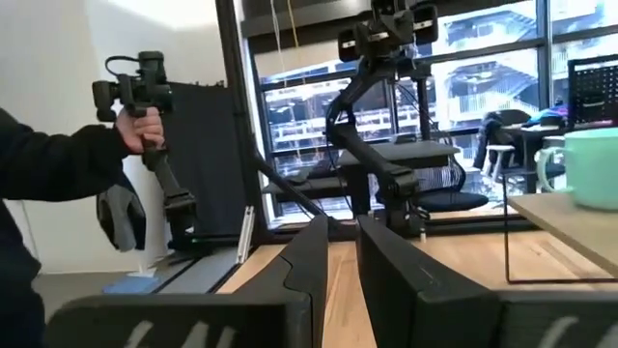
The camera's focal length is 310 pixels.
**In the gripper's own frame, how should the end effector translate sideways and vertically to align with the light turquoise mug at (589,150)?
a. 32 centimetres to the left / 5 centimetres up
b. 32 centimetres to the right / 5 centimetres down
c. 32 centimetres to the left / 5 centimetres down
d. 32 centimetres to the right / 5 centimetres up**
b. 32 centimetres to the right / 5 centimetres down

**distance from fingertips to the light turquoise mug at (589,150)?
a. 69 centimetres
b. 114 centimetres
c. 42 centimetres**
c. 42 centimetres

